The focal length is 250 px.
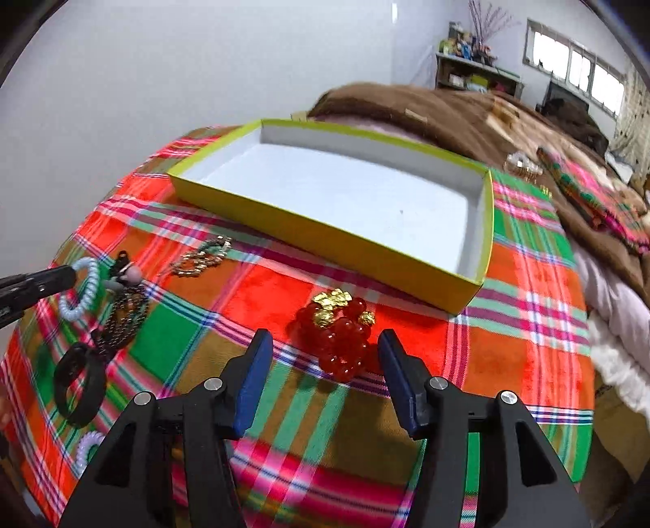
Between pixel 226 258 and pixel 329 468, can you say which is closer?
pixel 329 468

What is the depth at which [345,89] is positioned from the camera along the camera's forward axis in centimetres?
39.6

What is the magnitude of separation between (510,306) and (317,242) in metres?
0.137

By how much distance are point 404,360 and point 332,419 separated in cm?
4.7

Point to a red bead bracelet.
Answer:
(341,337)

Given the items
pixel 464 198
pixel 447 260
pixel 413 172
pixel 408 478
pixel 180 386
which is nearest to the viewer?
pixel 408 478

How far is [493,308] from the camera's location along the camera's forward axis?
0.435ft

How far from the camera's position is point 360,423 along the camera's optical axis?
0.335ft

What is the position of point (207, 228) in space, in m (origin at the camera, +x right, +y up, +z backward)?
(-0.096, 0.037, -0.190)

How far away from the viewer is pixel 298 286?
15.1cm

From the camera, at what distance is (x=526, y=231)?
6.93 inches

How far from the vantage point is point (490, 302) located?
135 mm

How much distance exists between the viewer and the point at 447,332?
4.99 inches

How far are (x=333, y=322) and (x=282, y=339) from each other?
0.031 m

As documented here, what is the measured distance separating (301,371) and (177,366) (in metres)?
0.073

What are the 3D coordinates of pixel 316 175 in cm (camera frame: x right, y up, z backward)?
(-0.6, 9.5, -23.0)

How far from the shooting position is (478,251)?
0.462ft

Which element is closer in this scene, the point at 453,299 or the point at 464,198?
the point at 453,299
